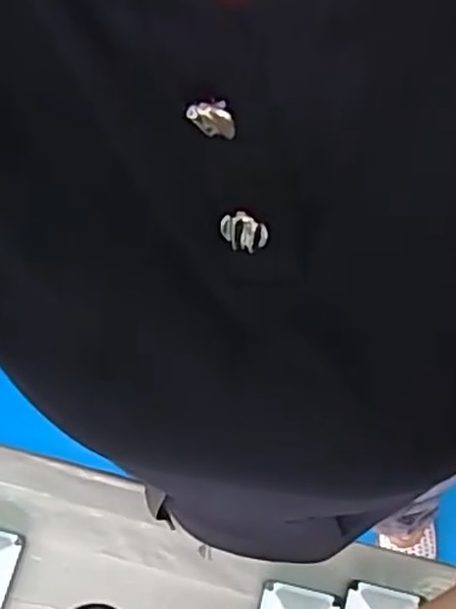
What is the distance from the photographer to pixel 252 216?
0.21 meters

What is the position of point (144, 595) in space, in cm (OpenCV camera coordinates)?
(-7.2, 25.1, 60.8)

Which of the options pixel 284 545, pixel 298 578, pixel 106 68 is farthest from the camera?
pixel 298 578

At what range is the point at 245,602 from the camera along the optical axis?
58.8 cm

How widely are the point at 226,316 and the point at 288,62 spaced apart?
0.08m

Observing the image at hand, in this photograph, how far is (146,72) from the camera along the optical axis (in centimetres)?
20.1

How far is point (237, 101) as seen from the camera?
0.652 ft

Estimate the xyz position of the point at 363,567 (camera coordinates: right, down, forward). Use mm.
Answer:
(114, 221, 585)

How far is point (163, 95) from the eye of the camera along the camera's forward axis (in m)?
0.20

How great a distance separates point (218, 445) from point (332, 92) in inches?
5.70

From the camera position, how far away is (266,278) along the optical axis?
8.92 inches

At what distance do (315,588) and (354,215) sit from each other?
0.46 meters

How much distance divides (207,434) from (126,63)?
0.14 meters

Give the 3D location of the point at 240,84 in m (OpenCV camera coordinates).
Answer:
(0.004, -0.057, 0.196)

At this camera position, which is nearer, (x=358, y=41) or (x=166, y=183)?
(x=358, y=41)

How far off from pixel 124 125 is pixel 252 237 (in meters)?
0.05

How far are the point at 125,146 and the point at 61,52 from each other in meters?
0.03

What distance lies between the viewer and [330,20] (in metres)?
0.18

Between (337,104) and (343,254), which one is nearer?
(337,104)

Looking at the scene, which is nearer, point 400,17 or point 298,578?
point 400,17

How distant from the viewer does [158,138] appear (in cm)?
20.9

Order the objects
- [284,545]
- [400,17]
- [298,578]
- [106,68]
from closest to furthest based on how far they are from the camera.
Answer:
1. [400,17]
2. [106,68]
3. [284,545]
4. [298,578]

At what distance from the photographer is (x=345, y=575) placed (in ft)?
1.92
